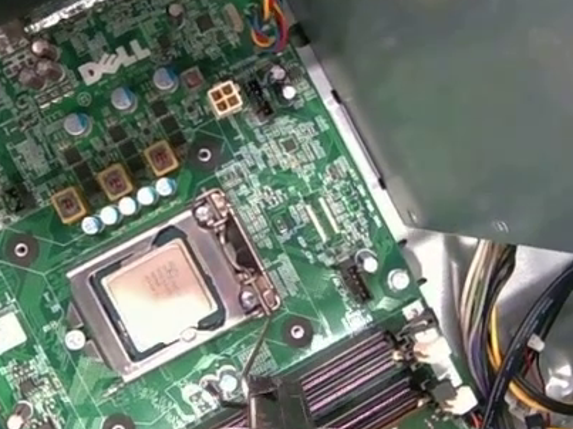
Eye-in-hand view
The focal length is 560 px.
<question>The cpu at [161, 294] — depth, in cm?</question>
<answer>20.1</answer>
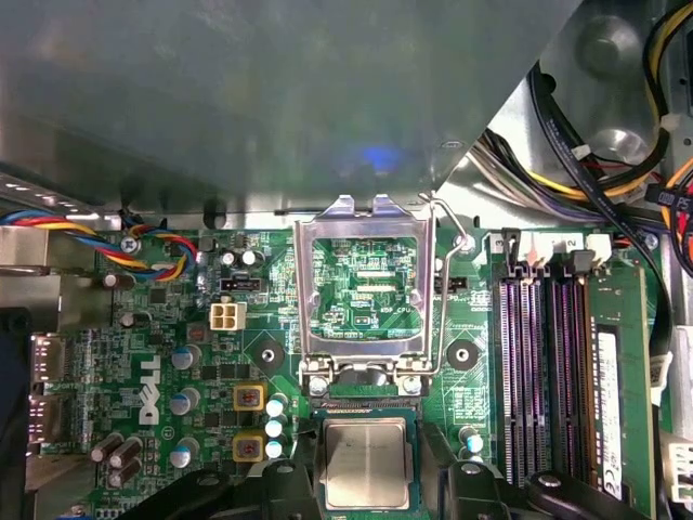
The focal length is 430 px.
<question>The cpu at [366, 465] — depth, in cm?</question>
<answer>15.4</answer>
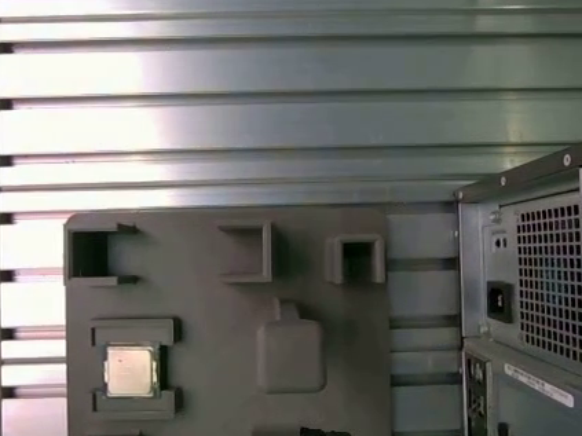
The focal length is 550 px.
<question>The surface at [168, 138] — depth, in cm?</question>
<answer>38.2</answer>
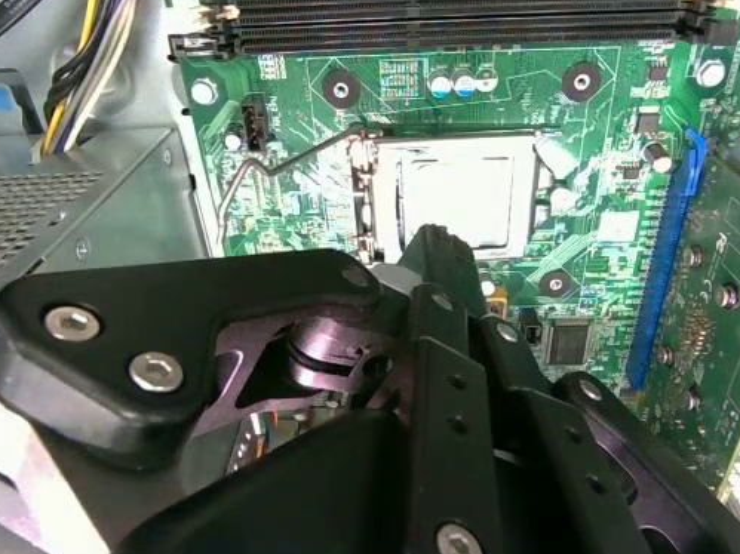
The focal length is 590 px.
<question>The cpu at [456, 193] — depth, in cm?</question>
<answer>19.8</answer>
